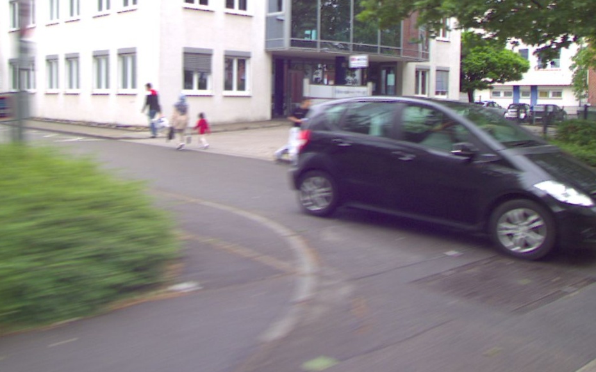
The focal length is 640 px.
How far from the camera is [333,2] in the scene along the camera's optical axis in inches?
1741

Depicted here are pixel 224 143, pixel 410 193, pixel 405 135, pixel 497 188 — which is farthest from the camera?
pixel 224 143

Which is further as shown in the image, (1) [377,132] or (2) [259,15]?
(2) [259,15]

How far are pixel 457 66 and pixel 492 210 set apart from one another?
109 feet

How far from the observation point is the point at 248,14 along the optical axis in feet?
85.6

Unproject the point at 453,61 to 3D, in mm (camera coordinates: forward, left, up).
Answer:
(38242, -9049, 7102)

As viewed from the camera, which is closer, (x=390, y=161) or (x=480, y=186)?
(x=480, y=186)

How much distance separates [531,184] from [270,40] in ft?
70.2

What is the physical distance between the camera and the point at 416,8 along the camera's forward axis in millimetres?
21280

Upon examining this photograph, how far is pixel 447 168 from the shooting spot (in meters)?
7.20

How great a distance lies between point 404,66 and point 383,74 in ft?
4.47

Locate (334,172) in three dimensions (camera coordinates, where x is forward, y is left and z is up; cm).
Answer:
(818, -45, 17)

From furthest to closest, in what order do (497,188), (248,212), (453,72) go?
(453,72), (248,212), (497,188)

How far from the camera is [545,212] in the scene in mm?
6669

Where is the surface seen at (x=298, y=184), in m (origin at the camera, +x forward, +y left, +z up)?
(8.57, 0.01, 0.03)

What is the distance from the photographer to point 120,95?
25115 millimetres

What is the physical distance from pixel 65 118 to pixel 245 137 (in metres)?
12.0

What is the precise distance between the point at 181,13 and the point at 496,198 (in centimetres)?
1893

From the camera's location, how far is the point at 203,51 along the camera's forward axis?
24611 mm

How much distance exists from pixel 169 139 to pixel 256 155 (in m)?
3.01

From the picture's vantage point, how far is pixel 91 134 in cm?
2207

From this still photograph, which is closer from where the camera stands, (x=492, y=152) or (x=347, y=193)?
(x=492, y=152)

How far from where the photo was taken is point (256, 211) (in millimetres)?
8345
